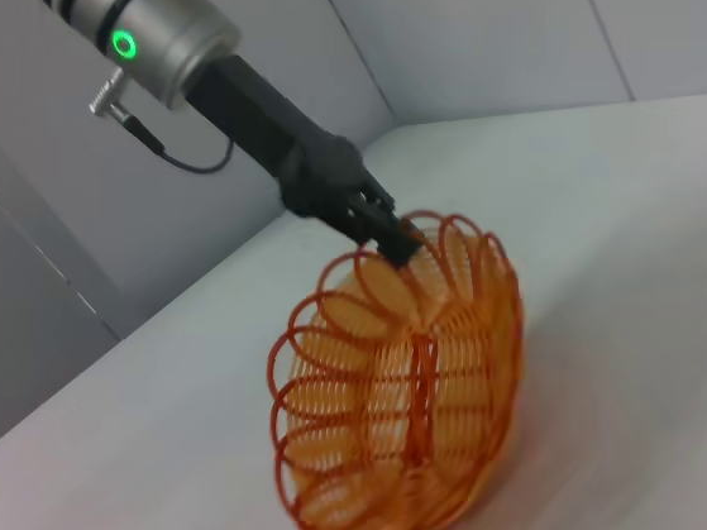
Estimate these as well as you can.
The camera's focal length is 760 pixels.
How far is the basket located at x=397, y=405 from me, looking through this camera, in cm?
Somewhere near 39.9cm.

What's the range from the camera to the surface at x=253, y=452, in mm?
The surface at x=253, y=452 sits about 492mm away.

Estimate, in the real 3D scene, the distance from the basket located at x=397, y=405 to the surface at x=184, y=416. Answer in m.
Roughly 0.252m.

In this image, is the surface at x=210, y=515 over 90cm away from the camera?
no

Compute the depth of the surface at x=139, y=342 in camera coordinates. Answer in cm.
81.0cm or so.

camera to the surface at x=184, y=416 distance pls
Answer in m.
0.594m or so.

